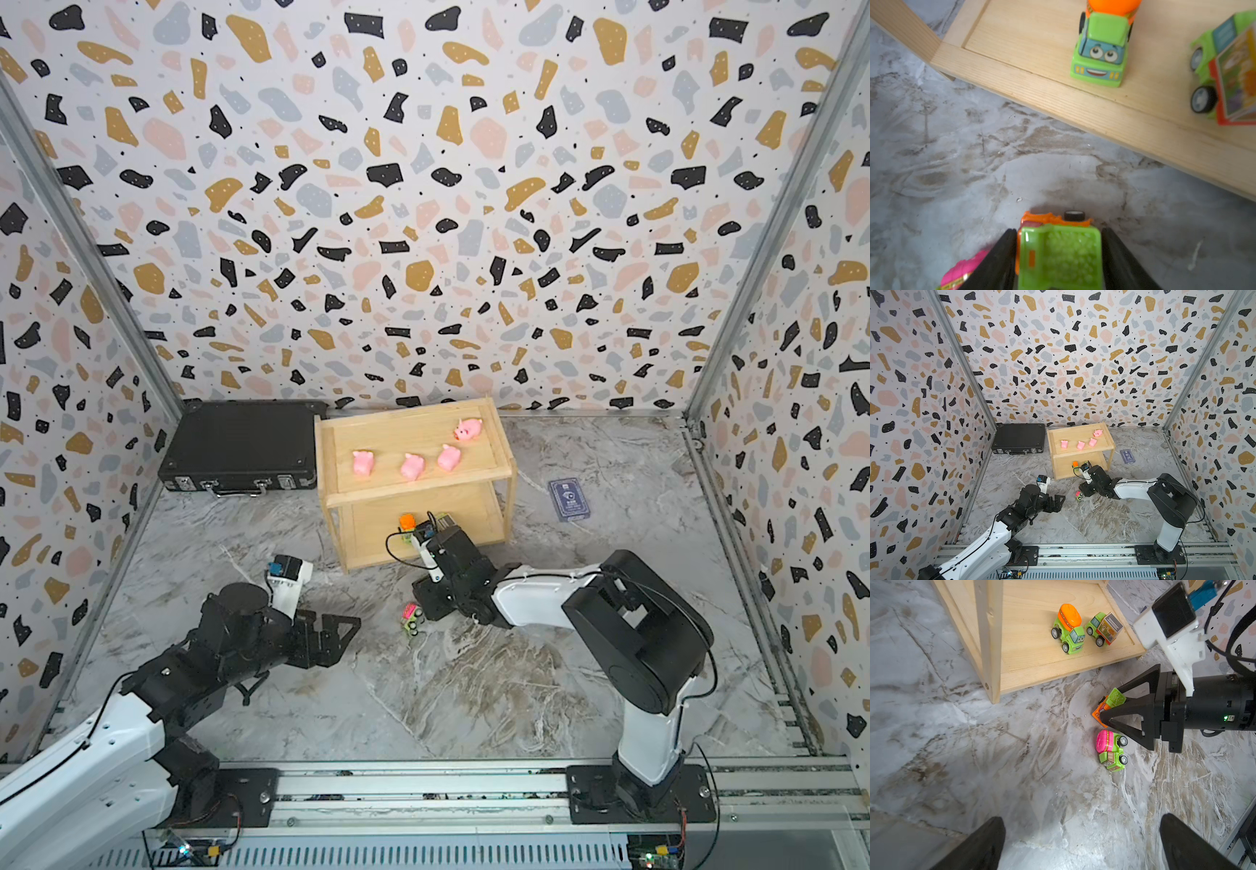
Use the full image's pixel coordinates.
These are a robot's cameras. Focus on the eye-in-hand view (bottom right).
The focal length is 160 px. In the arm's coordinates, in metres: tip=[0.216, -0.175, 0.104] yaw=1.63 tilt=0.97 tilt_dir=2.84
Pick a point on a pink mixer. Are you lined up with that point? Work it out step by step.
Pink mixer: pixel (1109, 750)
Where the gripper would land if lowered vertically: (1040, 816)
Gap right in the image ~ 0.077 m
Gap up in the image ~ 0.071 m
Image right, in the arm's axes = (cos(yaw), sin(yaw)) = (cos(1.63), sin(1.63)) = (-0.059, 0.998)
Image up, in the arm's axes = (-sin(yaw), cos(yaw)) = (-0.998, -0.059)
Move = gap right * image right + gap up * image up = 0.077 * (-0.059, 0.998) + 0.071 * (-0.998, -0.059) = (-0.075, 0.073) m
Target = tip + move = (0.216, -0.175) + (-0.075, 0.073) = (0.141, -0.102) m
Length of the move = sqrt((-0.075)**2 + 0.073**2) = 0.105 m
Lined up (within 0.02 m)? 0.105 >= 0.02, so no
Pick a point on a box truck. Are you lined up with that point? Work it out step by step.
Box truck: pixel (1105, 628)
Where the gripper would land if lowered vertically: (1040, 816)
Gap right in the image ~ 0.061 m
Gap up in the image ~ 0.242 m
Image right, in the arm's axes = (cos(yaw), sin(yaw)) = (cos(1.63), sin(1.63)) = (-0.059, 0.998)
Image up, in the arm's axes = (-sin(yaw), cos(yaw)) = (-0.998, -0.059)
Move = gap right * image right + gap up * image up = 0.061 * (-0.059, 0.998) + 0.242 * (-0.998, -0.059) = (-0.245, 0.047) m
Target = tip + move = (0.216, -0.175) + (-0.245, 0.047) = (-0.029, -0.128) m
Length of the move = sqrt((-0.245)**2 + 0.047**2) = 0.249 m
Lined up (within 0.02 m)? 0.249 >= 0.02, so no
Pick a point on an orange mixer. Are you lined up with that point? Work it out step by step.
Orange mixer: pixel (1069, 626)
Where the gripper would land if lowered vertically: (1040, 816)
Gap right in the image ~ 0.002 m
Gap up in the image ~ 0.210 m
Image right, in the arm's axes = (cos(yaw), sin(yaw)) = (cos(1.63), sin(1.63)) = (-0.059, 0.998)
Image up, in the arm's axes = (-sin(yaw), cos(yaw)) = (-0.998, -0.059)
Move = gap right * image right + gap up * image up = 0.002 * (-0.059, 0.998) + 0.210 * (-0.998, -0.059) = (-0.210, -0.010) m
Target = tip + move = (0.216, -0.175) + (-0.210, -0.010) = (0.006, -0.185) m
Length of the move = sqrt((-0.210)**2 + (-0.010)**2) = 0.210 m
Lined up (within 0.02 m)? 0.210 >= 0.02, so no
